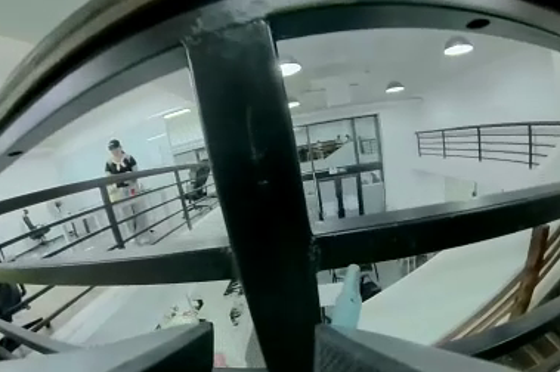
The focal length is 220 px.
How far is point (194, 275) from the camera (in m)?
0.18
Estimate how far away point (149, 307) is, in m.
1.79
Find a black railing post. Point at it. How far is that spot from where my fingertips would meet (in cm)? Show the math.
Where the fingertips would meet: pixel (245, 324), depth: about 10.7 cm
Black railing post: pixel (256, 188), depth: about 14.8 cm
Ahead = object depth - fingertip depth = 14.8 - 10.7 = 4.1 cm
Right of the fingertips: about 0.5 cm
Down from the fingertips: about -7.4 cm
Straight-line distance = sqrt(ahead^2 + right^2 + down^2) = sqrt(4.1^2 + 0.5^2 + (-7.4)^2) = 8.5 cm
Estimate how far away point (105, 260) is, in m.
0.20
